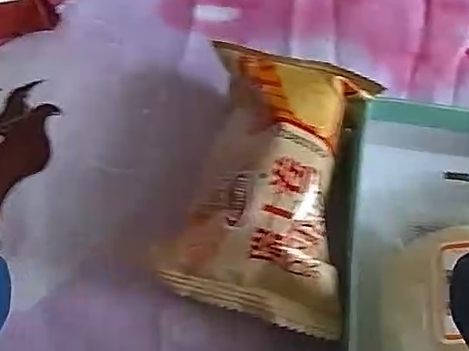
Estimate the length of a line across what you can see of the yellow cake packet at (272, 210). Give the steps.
True size ≈ 8.9 cm
Edges: (243, 313), (314, 63)
Apparent size = √((314 − 243)² + (313 − 63)²) = 260 px
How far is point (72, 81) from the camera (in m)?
0.21
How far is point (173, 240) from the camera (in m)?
0.16
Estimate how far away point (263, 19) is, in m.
0.24
